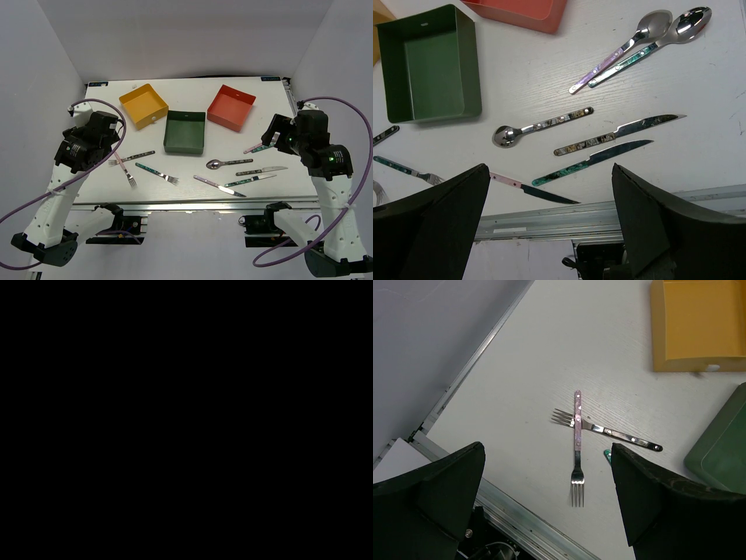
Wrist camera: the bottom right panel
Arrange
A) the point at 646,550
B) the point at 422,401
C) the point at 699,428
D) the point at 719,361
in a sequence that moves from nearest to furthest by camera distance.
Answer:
1. the point at 646,550
2. the point at 719,361
3. the point at 699,428
4. the point at 422,401

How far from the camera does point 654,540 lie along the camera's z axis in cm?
8.4

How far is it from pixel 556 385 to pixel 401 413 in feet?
0.987

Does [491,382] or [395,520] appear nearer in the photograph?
[395,520]

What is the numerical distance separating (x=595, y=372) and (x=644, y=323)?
0.479 feet

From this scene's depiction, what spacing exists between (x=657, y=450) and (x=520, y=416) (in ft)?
0.874

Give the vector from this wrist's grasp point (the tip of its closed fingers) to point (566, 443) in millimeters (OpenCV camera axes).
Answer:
(28, 25, 289)

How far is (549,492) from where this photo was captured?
1.409 feet

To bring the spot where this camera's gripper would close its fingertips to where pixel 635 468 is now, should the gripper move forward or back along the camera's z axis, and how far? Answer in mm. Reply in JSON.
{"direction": "back", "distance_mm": 47}

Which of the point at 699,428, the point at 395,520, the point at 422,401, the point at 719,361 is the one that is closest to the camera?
the point at 395,520

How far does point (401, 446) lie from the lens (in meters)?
0.449

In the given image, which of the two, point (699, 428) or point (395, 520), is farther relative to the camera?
point (699, 428)

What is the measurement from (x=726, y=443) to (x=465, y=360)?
54.8 centimetres

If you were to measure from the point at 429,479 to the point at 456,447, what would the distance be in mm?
394

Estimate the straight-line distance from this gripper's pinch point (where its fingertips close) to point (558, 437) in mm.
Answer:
292

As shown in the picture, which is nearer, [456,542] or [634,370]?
[456,542]

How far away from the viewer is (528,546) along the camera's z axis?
42.3 cm

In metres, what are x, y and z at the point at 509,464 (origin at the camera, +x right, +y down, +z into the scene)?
(-0.088, 0.081, 0.440)

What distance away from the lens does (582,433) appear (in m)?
0.440

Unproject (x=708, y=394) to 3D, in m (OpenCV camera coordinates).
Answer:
(0.297, -0.053, 0.437)

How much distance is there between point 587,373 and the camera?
45.3cm

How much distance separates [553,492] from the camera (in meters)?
0.429

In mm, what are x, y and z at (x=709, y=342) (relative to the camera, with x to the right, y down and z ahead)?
(305, -157, 446)

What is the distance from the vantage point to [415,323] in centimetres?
34.8

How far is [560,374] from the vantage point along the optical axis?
0.455m

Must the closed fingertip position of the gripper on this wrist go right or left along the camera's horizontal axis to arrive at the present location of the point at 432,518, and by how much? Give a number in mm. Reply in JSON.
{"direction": "left", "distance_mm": 42}

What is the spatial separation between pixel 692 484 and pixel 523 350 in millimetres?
433
